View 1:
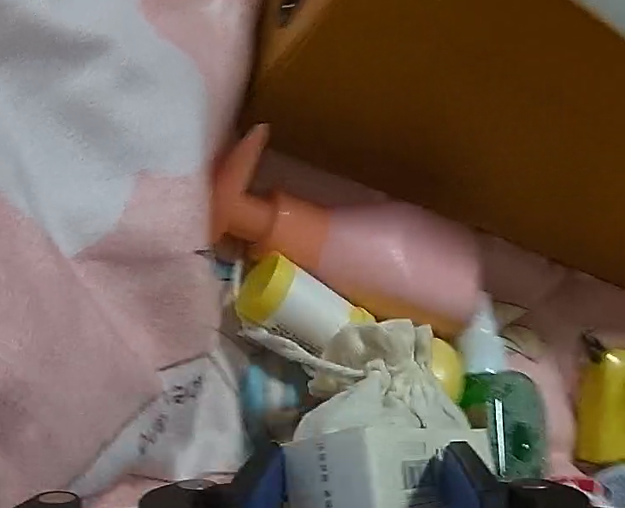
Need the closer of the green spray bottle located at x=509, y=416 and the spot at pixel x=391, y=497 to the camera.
spot at pixel x=391, y=497
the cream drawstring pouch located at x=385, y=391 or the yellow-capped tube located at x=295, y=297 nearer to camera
cream drawstring pouch
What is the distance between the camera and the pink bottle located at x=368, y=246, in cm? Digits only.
21.1
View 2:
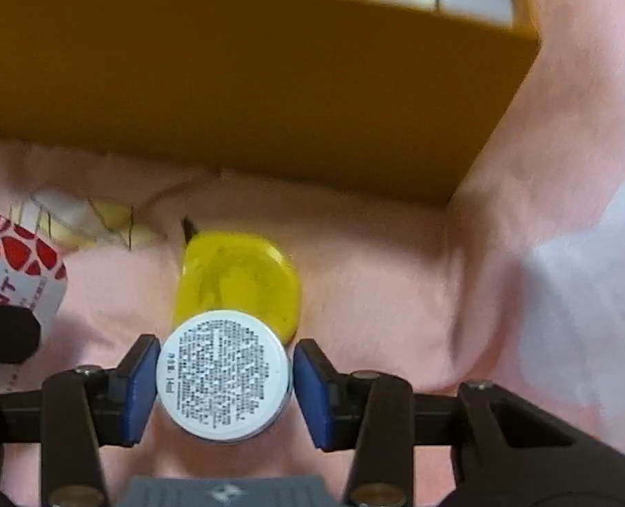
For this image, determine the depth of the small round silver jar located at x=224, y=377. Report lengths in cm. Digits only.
12.7
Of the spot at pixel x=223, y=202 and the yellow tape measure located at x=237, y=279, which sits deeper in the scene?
spot at pixel x=223, y=202
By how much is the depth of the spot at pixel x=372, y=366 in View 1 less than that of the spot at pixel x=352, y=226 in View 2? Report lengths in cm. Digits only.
7.1
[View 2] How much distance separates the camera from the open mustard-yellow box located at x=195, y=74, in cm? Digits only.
18.0
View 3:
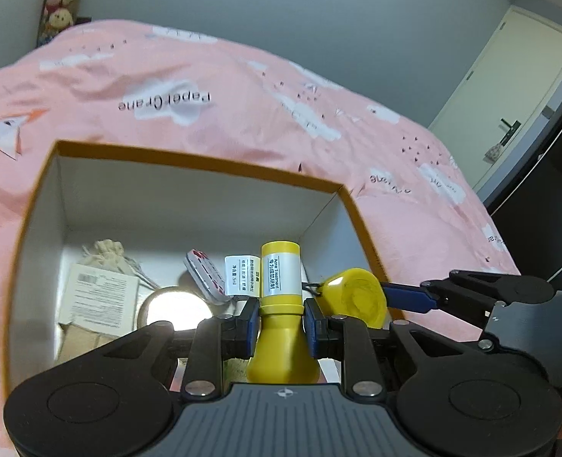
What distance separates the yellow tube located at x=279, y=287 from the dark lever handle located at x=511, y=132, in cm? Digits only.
237.7
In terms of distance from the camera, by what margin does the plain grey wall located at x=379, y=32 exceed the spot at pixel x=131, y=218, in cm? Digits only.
137.1
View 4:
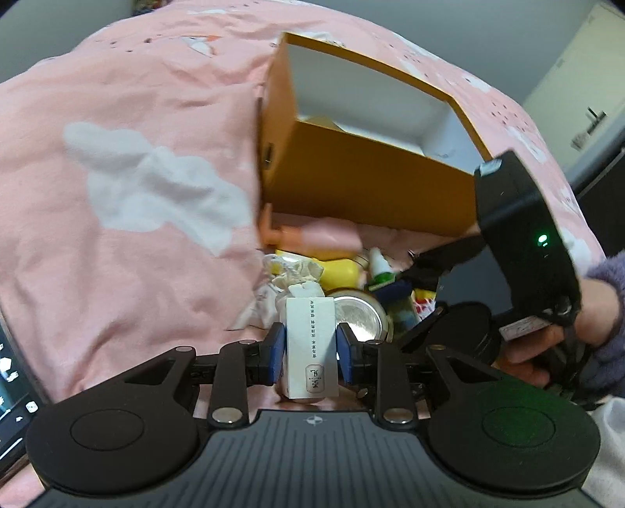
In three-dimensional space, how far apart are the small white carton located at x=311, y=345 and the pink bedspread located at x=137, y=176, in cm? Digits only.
15.8
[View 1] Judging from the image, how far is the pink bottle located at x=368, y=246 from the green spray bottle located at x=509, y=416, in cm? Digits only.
7.5
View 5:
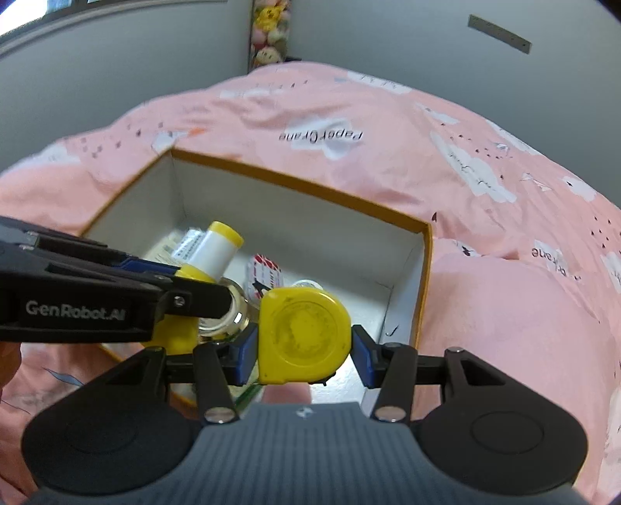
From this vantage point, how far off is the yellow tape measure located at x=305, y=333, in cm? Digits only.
13.1
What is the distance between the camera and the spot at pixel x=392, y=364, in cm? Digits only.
8.3
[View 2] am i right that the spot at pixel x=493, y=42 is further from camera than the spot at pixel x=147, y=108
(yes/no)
No
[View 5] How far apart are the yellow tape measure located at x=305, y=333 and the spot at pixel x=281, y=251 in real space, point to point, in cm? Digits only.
22.5
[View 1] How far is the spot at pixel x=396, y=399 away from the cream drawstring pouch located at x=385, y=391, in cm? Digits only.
0.3
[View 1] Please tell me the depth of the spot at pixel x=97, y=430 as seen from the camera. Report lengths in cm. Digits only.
12.9
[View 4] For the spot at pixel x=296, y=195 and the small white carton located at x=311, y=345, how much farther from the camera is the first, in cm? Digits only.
13.4
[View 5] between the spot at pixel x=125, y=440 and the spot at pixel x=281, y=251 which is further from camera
spot at pixel x=281, y=251
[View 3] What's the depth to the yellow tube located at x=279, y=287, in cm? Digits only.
13.6
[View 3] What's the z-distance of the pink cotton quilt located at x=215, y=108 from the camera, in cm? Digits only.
45.2
